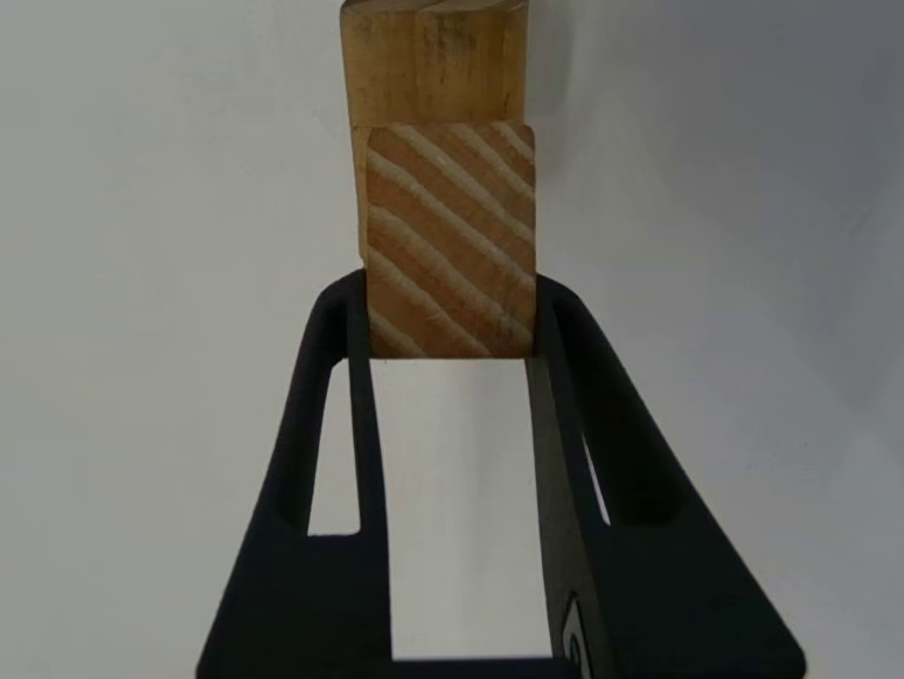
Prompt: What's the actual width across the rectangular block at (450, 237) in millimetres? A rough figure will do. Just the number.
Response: 24

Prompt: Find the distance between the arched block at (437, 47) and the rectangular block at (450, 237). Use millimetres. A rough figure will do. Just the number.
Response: 26

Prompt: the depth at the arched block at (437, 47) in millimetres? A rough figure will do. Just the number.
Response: 102

